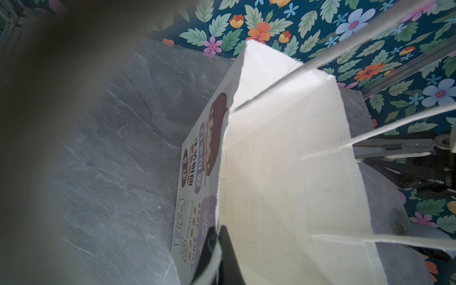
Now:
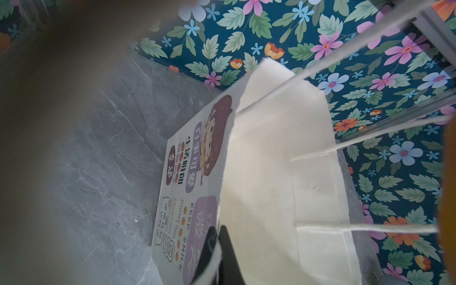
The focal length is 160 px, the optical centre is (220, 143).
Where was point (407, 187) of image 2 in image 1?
[443, 132]
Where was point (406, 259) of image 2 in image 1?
[436, 207]
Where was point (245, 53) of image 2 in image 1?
[246, 6]
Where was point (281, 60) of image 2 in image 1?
[289, 8]
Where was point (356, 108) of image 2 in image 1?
[383, 50]
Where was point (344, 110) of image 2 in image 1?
[368, 55]
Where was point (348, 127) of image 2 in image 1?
[371, 74]
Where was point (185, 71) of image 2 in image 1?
[181, 42]
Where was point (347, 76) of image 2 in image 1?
[373, 10]
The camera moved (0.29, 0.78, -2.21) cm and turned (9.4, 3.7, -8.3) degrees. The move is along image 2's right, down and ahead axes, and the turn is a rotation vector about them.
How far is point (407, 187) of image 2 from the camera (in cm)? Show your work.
Match in image 1: (443, 132)
Lens distortion: small
Without the rotation = (443, 132) rotated by (-9.4, -3.7, 8.3) degrees = (416, 188)
Parallax in x = 416 − 407 = 9 px, too small to triangulate
Depth by eye ≈ 58.6 cm
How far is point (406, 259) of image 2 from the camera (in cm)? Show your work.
Match in image 1: (436, 207)
Lens distortion: small, but non-square pixels can throw off triangulation
Depth by eye ≈ 55.6 cm
